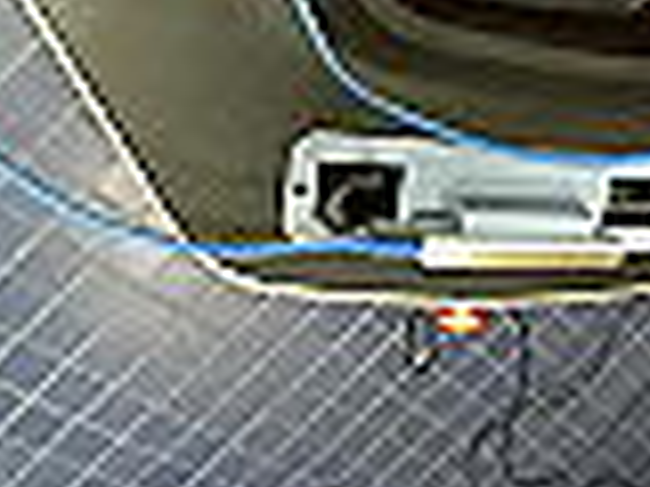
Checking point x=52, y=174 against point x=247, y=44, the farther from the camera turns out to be point x=52, y=174.
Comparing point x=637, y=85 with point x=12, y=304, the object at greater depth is point x=12, y=304.
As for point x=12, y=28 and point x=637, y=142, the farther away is point x=12, y=28.
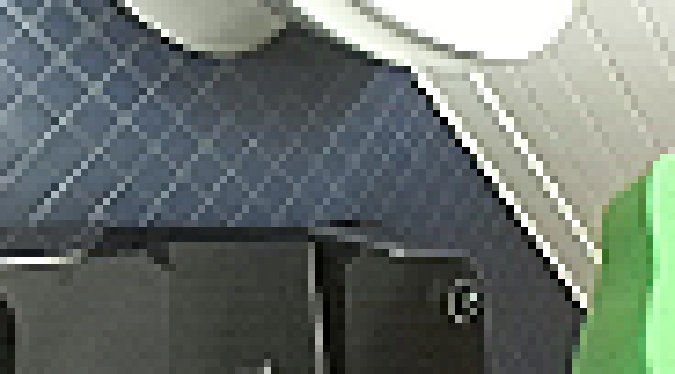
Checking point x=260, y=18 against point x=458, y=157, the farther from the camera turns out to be point x=458, y=157.
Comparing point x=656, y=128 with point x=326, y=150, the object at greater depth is point x=326, y=150.
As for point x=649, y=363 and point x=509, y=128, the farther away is point x=509, y=128.
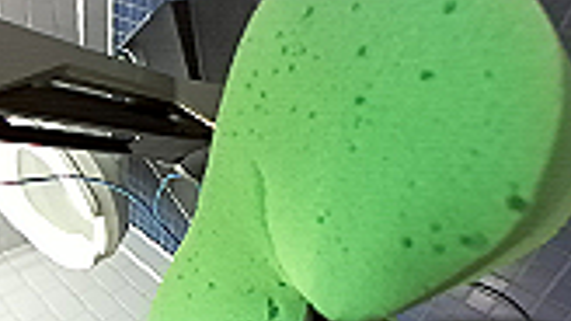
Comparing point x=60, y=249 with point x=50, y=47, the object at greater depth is point x=60, y=249.
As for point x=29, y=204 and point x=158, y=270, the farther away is point x=158, y=270.
